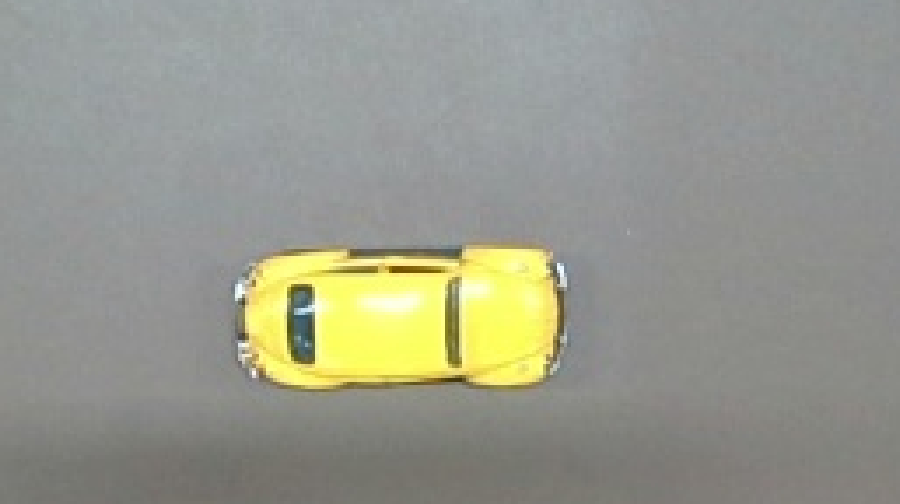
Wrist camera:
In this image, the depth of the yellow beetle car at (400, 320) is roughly 17.1 inches.
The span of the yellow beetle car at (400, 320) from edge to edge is 1.6 inches.
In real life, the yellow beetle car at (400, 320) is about 4.2 inches long.
